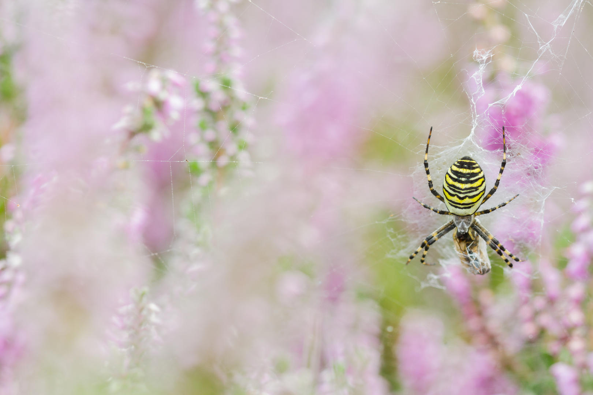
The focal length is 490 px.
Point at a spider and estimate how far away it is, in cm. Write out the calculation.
Position in the image: (465, 211)
Edges: (432, 127), (474, 273)
Apparent span = √((474 − 432)² + (273 − 127)²) = 152 px
Actual span ≈ 2.9 cm
Depth = focal length × actual span / apparent span = 490 × 2.9 / 152 = 9.3 cm
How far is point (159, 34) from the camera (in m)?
0.10
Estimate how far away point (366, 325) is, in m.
0.08
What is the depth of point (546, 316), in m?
0.07
